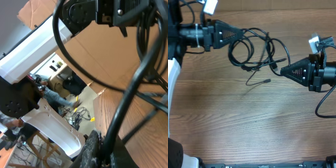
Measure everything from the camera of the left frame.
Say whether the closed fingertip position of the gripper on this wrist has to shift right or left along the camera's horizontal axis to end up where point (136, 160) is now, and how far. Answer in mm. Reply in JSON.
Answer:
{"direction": "right", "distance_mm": 158}

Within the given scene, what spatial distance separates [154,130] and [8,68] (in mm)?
479

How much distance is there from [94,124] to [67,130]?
2105 millimetres

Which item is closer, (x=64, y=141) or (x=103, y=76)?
(x=64, y=141)

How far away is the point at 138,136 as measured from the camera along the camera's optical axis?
1.784ft

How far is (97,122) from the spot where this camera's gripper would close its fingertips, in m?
0.748

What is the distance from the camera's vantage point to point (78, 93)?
3889mm

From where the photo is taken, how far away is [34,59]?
0.345 meters

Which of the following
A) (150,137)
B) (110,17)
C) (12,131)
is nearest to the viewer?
(110,17)

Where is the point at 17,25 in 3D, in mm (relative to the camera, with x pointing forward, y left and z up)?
(3664, 1468, 1318)

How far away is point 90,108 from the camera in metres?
2.968

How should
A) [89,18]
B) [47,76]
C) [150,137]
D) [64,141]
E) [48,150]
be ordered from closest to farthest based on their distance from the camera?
[89,18] < [64,141] < [150,137] < [48,150] < [47,76]

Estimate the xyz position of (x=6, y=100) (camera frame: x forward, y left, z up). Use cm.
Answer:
(37.5, 17.2, -3.9)

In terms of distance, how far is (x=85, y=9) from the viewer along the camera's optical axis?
288 millimetres

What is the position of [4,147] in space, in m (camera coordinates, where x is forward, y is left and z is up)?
(1.815, 0.857, -0.699)

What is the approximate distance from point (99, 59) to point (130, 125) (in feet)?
1.570

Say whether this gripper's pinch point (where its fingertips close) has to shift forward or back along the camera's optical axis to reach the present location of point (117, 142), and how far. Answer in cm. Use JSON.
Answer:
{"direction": "back", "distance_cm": 1.8}

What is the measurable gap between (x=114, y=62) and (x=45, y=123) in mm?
657

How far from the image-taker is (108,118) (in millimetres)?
770

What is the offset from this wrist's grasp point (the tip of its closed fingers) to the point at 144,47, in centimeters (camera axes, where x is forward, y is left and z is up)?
(10.3, -6.8, 8.5)

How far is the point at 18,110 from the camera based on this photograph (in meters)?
0.386

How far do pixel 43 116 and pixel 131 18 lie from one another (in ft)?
1.089

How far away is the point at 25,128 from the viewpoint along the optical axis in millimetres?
1883

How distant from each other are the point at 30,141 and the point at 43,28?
76.31 inches

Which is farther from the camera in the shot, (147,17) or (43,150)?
(43,150)

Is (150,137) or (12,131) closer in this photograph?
(150,137)

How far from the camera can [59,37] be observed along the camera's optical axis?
0.306 m
